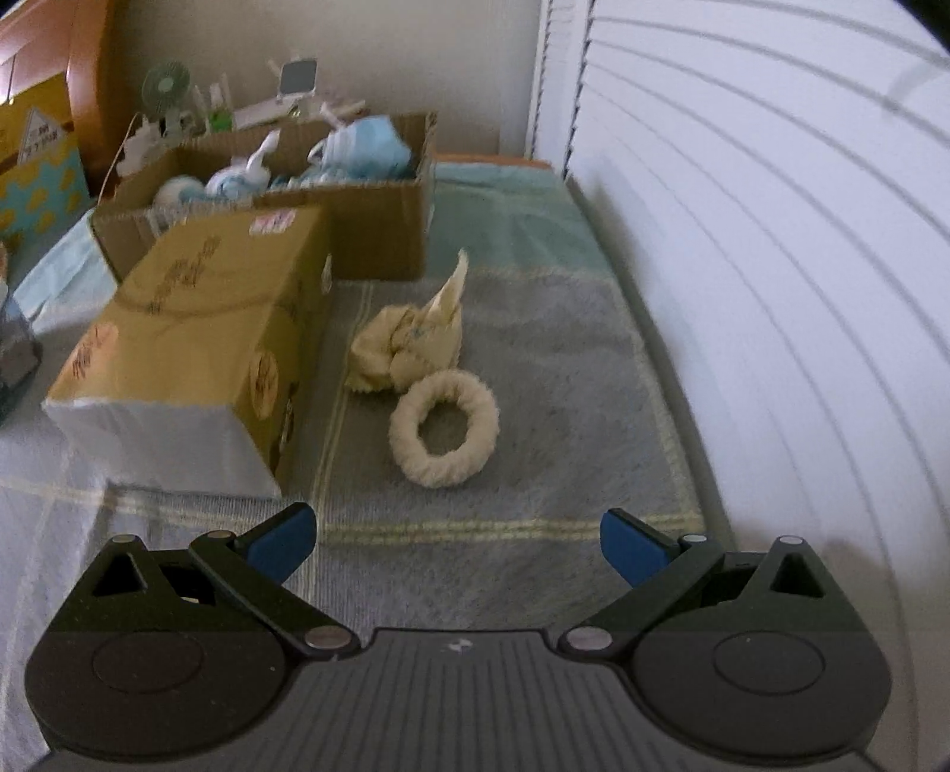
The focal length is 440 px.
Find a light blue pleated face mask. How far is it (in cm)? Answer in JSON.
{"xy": [367, 148], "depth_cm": 22.0}
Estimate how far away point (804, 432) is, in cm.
12.4
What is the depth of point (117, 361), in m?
0.123
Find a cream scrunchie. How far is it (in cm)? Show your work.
Pixel: (460, 387)
Opposite edges: (396, 461), (493, 397)
Size in the image = √((493 − 396)² + (461 − 397)²) = 116 px
Physical size ≈ 4.3 cm
Distance = focal length × physical size ÷ size in the image = 440 × 4.3 ÷ 116 = 16.3 cm
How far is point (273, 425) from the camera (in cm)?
14.7
